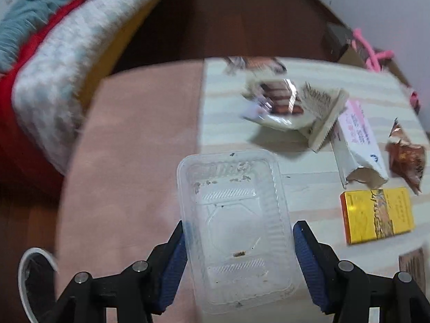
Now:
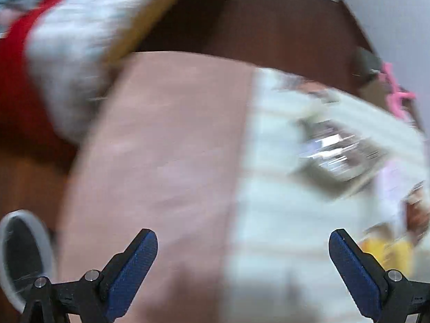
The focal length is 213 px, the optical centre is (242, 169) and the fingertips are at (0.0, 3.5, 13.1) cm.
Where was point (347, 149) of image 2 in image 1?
[289, 99]
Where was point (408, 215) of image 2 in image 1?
[392, 158]
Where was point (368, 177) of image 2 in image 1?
[329, 124]
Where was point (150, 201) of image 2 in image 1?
[124, 198]
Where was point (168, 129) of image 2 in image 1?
[132, 134]
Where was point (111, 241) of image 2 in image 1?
[96, 240]
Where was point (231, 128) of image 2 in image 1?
[187, 117]
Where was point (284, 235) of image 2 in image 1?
[252, 201]
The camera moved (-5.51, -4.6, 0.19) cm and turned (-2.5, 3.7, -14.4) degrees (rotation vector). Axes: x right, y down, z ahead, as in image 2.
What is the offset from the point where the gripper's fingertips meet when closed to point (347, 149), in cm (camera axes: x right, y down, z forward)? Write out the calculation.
Same point in image 1: (289, 99)
Lens distortion: too large to triangulate
Depth by eye ≈ 20.6 cm
Right of the camera ≈ 11.2 cm
Down from the camera ≈ -2.1 cm
Offset = (right, down, depth) - fingertips = (11.2, -2.1, 20.6) - (0.0, 3.5, 13.1) = (11.2, -5.6, 7.5) cm
Between the fingers? no
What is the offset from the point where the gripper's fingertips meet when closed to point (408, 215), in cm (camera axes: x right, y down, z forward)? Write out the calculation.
Same point in image 1: (392, 158)
Lens distortion: too large to triangulate
Depth by eye ≈ 23.7 cm
Right of the camera ≈ 24.4 cm
Down from the camera ≈ 6.8 cm
Offset = (right, down, depth) - fingertips = (24.4, 6.8, 23.7) - (0.0, 3.5, 13.1) = (24.4, 3.3, 10.6) cm
Between the fingers? no
